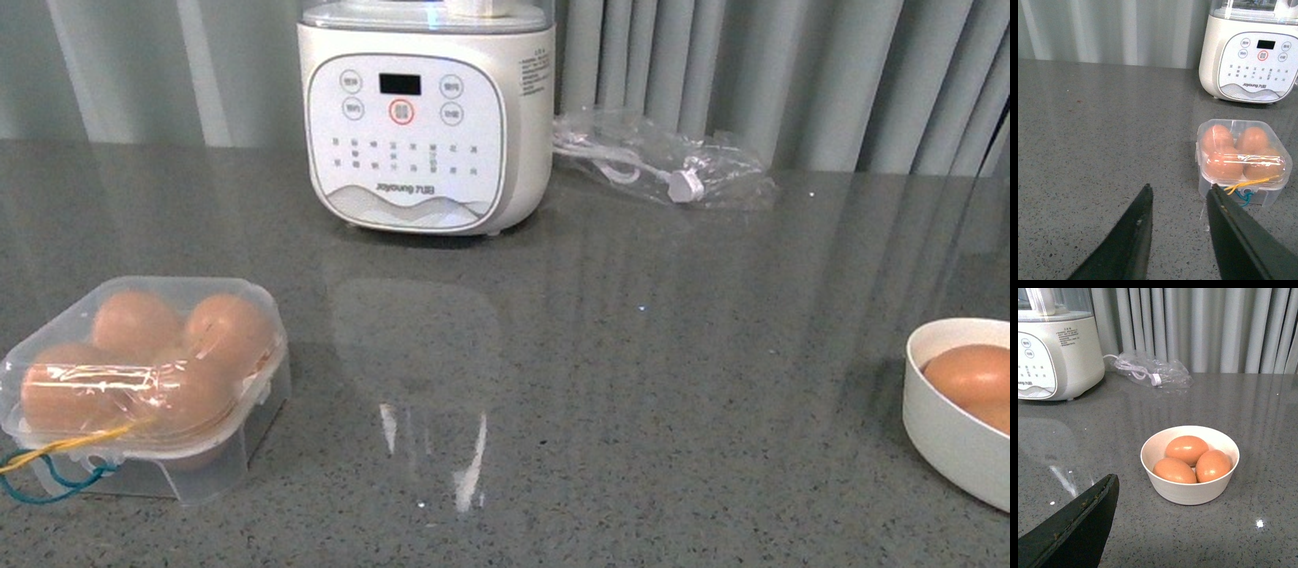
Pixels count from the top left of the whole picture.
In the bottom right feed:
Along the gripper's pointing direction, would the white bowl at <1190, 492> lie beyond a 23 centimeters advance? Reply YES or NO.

NO

